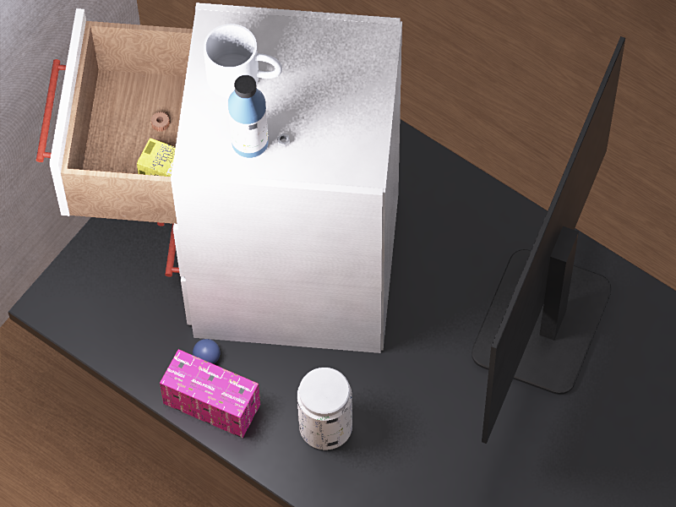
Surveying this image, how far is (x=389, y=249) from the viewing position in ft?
12.83

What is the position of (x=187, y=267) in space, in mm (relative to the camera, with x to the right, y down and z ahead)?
(-225, 21, 3769)

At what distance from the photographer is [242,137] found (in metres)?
3.49

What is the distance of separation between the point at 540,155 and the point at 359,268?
129.8 centimetres

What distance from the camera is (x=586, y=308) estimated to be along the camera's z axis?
399.2 cm

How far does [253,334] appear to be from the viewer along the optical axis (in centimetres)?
395.4

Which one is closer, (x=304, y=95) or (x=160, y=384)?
(x=304, y=95)

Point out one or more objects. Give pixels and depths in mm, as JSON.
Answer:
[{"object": "ball", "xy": [207, 351], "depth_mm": 3930}, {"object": "bottle", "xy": [248, 118], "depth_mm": 3445}]

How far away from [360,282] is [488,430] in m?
0.29

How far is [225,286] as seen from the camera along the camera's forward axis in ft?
12.51

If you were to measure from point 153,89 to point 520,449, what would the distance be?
2.594 ft

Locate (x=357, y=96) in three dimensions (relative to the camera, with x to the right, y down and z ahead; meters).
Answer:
(0.028, -0.223, 3.586)

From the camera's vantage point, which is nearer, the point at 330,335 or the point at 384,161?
the point at 384,161

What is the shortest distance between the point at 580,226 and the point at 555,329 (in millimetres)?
965

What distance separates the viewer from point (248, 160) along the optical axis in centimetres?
354.0

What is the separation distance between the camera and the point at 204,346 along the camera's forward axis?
393.2 centimetres

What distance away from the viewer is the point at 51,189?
463.3 cm

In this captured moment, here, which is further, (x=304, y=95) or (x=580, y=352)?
(x=580, y=352)
